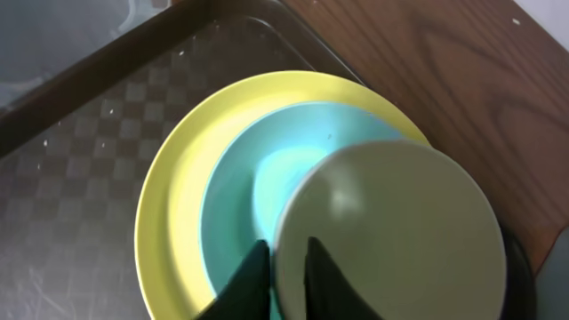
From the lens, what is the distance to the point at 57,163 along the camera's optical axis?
0.538ft

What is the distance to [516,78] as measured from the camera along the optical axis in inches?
9.76

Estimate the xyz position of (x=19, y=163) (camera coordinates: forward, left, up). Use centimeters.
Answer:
(16.1, 14.8, -0.3)

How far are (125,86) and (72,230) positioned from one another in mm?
90

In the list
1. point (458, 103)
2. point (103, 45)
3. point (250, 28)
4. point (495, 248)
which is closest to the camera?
point (495, 248)

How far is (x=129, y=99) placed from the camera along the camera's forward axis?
180 mm

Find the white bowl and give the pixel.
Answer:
[391, 232]

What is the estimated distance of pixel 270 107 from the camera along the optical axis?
0.18 meters

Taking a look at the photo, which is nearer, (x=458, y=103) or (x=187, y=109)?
(x=187, y=109)

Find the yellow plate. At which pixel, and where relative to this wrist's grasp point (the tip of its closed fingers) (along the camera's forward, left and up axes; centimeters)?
[170,209], offset (6.6, 6.2, 0.7)

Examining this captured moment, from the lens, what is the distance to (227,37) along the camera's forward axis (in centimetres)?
20.2

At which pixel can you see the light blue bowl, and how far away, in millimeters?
[241,190], 167 millimeters

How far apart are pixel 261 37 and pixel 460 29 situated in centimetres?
17.9

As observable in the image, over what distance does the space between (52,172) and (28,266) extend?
0.164ft

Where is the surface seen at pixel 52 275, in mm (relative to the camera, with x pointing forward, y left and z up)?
(150, 121, -61)

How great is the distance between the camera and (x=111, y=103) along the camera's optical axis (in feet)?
0.58

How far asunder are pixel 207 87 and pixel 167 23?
0.158 feet

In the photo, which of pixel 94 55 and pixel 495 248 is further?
pixel 94 55

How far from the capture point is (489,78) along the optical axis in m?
0.24

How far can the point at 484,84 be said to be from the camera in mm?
240
